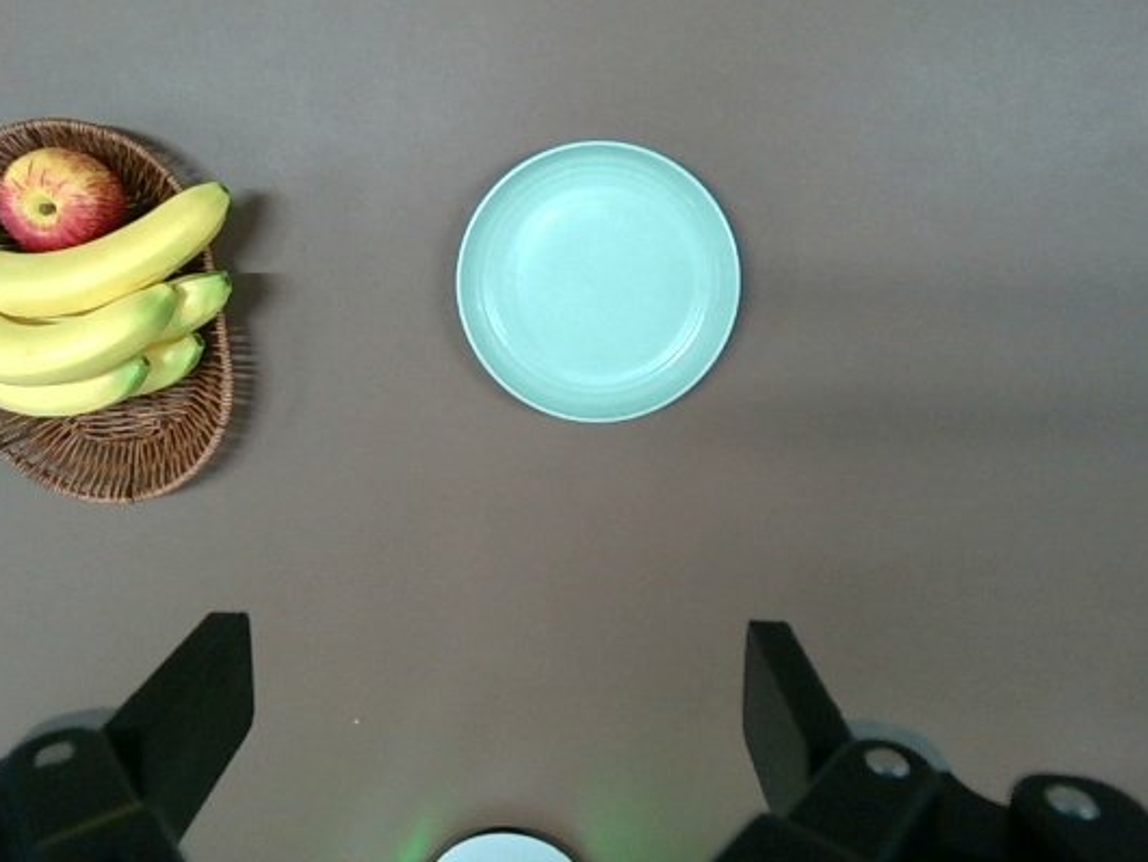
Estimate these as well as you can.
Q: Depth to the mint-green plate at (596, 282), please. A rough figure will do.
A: About 61 cm.
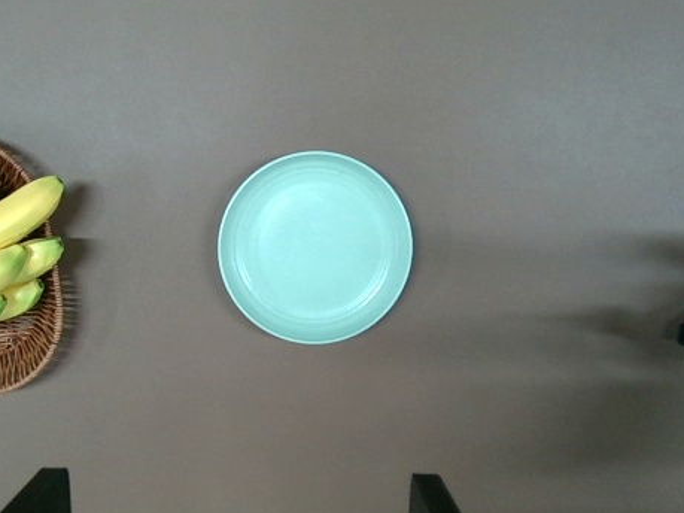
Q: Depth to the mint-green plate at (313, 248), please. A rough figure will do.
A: About 61 cm.
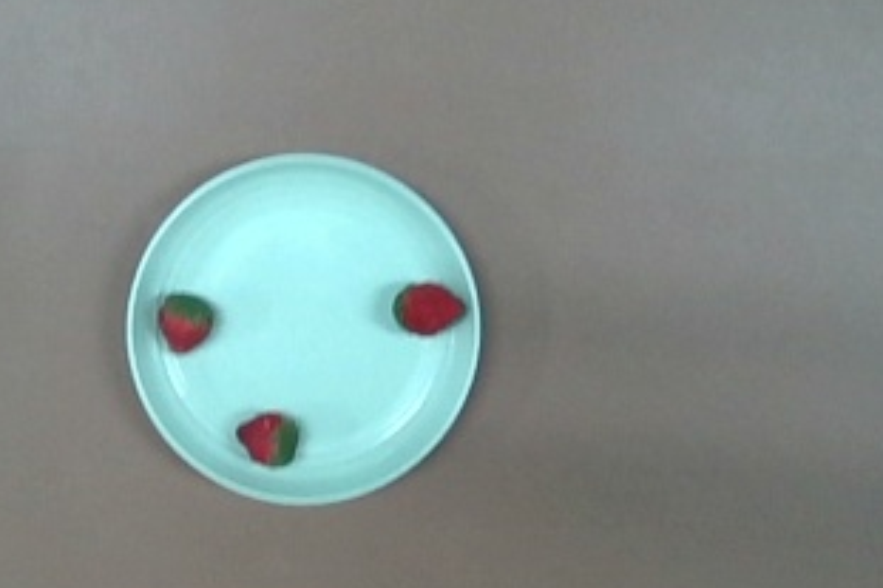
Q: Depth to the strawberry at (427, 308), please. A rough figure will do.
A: About 61 cm.
